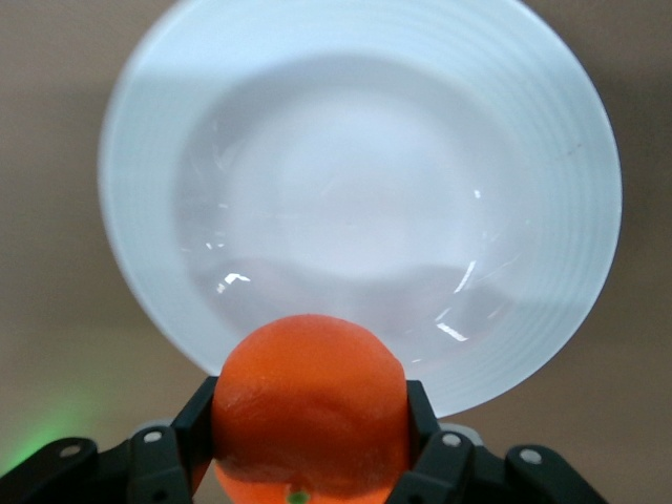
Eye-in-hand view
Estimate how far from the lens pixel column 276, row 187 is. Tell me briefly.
It's about 0.186 metres away.

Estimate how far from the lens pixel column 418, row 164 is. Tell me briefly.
It's about 0.172 metres away.

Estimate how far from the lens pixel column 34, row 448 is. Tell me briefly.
It's about 0.352 metres away.

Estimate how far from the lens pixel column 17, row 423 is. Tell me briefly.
It's about 0.339 metres away.

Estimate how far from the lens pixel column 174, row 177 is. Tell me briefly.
It's about 0.179 metres away.

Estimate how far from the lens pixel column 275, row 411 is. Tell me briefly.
It's about 0.122 metres away.

